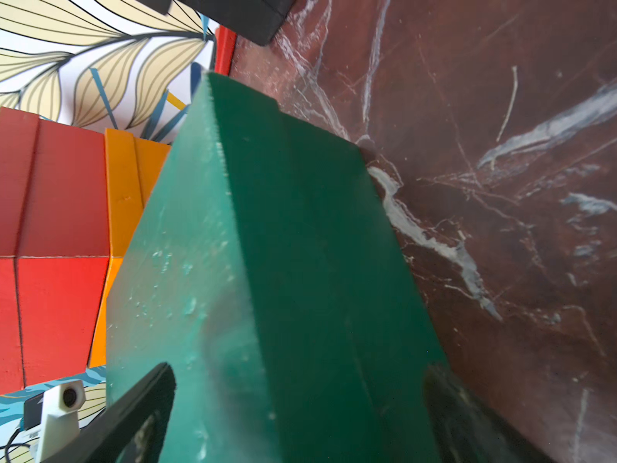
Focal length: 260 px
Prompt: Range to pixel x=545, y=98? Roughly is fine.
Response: 124 mm

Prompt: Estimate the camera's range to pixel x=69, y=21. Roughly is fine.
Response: 339 mm

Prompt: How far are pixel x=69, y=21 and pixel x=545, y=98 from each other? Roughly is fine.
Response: 535 mm

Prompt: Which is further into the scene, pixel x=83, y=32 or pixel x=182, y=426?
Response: pixel x=83, y=32

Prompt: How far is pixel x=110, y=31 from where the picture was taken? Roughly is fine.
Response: 361 mm

